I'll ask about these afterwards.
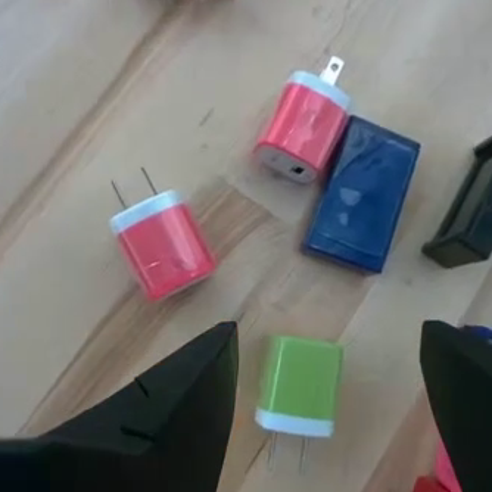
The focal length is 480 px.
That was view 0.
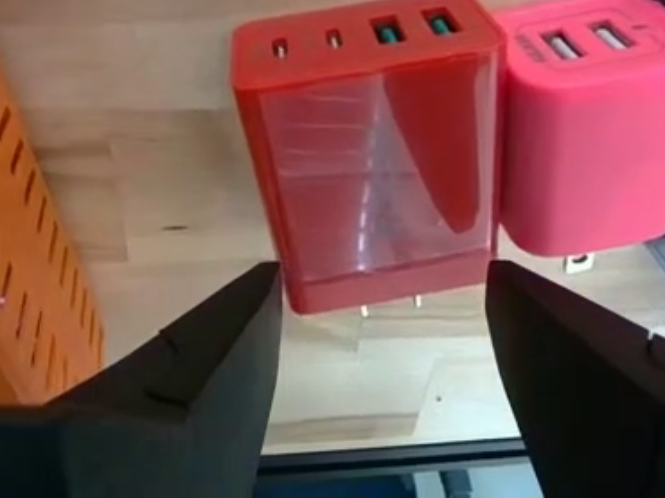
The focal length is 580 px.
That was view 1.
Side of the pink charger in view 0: left.
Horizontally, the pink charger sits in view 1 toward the right.
